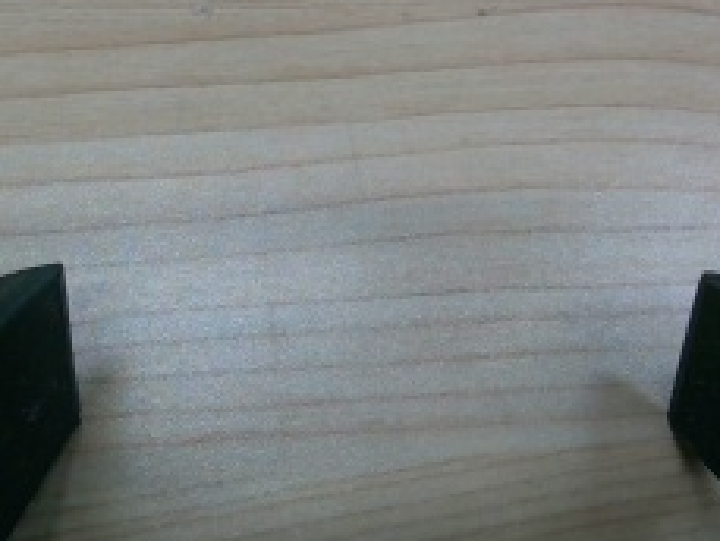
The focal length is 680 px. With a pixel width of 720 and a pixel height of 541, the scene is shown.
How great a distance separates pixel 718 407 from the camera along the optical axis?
3.34 inches

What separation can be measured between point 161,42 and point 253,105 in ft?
0.08

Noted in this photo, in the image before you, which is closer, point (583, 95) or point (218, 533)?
point (218, 533)

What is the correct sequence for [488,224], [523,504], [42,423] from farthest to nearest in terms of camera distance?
[488,224] → [523,504] → [42,423]

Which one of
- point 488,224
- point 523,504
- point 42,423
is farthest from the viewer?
point 488,224

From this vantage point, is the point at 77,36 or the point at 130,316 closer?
the point at 130,316

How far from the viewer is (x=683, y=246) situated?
0.401 ft

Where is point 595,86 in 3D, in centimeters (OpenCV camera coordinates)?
(4.6, -3.6, 13.8)

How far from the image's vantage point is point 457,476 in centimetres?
10.3

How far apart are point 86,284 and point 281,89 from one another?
0.05 m

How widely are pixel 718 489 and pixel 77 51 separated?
139 millimetres

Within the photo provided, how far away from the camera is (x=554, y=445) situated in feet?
0.35

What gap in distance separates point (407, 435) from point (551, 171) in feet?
0.18

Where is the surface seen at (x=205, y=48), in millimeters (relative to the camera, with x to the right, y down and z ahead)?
(-31, -45, 137)

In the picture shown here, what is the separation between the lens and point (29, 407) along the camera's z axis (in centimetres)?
7.6

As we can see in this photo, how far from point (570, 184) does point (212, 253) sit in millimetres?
66

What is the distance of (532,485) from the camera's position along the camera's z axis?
10.3cm

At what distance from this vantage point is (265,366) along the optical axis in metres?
0.11

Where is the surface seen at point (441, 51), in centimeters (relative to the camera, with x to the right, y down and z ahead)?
(1.6, -4.4, 14.0)

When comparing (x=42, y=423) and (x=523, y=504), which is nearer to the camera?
(x=42, y=423)

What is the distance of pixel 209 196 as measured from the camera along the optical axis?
122 mm

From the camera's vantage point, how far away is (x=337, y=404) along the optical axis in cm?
10.7
